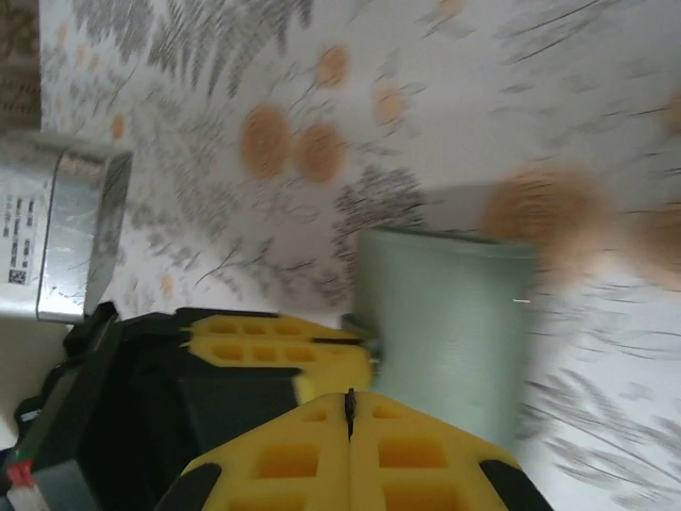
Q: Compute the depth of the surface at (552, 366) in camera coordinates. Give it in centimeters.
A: 14.3
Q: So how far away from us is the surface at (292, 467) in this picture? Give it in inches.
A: 2.9
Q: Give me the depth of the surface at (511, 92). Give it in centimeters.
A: 14.4
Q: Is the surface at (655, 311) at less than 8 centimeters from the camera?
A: No.
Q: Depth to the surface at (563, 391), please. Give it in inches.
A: 5.6
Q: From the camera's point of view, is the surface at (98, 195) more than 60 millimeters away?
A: Yes.
